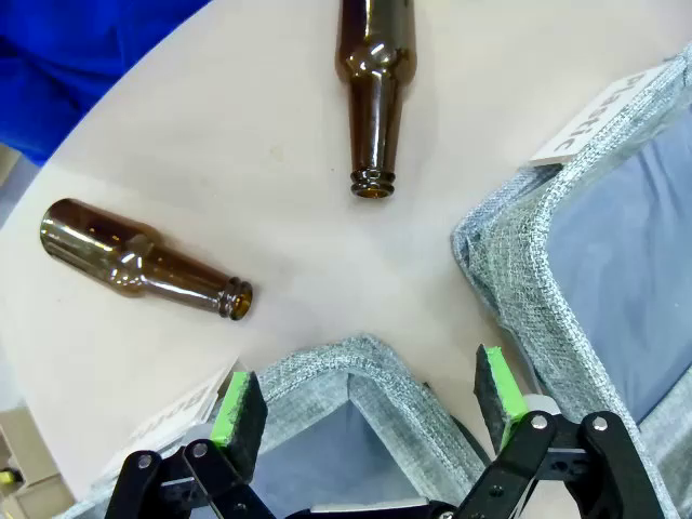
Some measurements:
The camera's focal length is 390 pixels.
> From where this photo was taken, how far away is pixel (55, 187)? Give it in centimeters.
~29.6 centimeters
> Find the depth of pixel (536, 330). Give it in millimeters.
~137 millimeters
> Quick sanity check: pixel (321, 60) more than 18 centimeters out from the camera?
Yes
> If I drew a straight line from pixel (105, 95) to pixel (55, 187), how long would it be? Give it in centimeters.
~9.9 centimeters
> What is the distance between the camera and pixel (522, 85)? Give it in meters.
~0.241 meters
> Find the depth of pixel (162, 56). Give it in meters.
~0.289 meters
